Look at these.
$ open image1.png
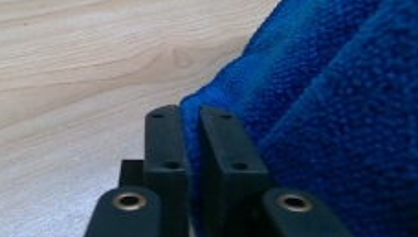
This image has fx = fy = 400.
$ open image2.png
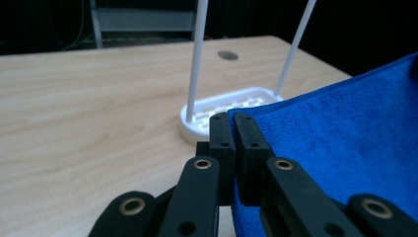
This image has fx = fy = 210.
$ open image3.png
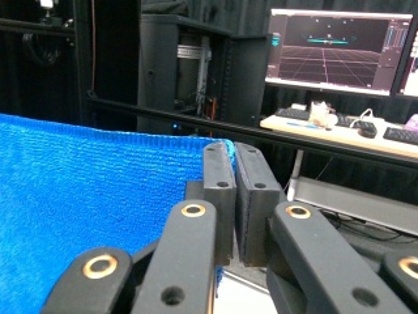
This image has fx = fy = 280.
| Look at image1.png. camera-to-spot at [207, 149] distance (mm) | 90 |
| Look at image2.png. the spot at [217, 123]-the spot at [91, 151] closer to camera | spot at [217, 123] |
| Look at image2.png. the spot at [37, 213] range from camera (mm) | 180 |
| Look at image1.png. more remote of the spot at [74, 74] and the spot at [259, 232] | spot at [74, 74] |
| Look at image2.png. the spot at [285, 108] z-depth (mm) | 150 |
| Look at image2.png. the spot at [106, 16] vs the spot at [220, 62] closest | spot at [220, 62] |
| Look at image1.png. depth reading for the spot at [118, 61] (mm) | 198 |
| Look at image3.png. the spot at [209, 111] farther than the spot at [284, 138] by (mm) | 1027 |
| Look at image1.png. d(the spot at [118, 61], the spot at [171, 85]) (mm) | 30 |
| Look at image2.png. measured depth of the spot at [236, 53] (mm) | 512 |
